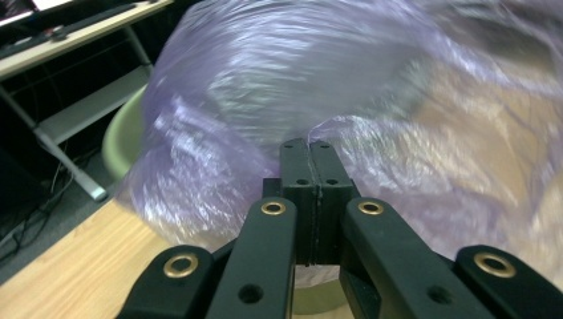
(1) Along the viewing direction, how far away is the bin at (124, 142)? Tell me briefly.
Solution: The camera depth at the bin at (124, 142) is 0.19 meters.
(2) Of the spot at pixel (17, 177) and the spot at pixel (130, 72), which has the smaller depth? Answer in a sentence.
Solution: In this photo, of the spot at pixel (17, 177) and the spot at pixel (130, 72), the one closer to the camera is the spot at pixel (17, 177).
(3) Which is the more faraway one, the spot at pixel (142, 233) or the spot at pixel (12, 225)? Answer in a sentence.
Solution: Comparing how far the spot at pixel (142, 233) and the spot at pixel (12, 225) are from the camera, the farther is the spot at pixel (12, 225).
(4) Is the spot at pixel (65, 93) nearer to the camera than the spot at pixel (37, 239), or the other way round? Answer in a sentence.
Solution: Of the spot at pixel (37, 239) and the spot at pixel (65, 93), the camera is closer to the spot at pixel (37, 239).
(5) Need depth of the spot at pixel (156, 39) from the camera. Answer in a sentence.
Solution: The camera is separated from the spot at pixel (156, 39) by 2.10 meters.
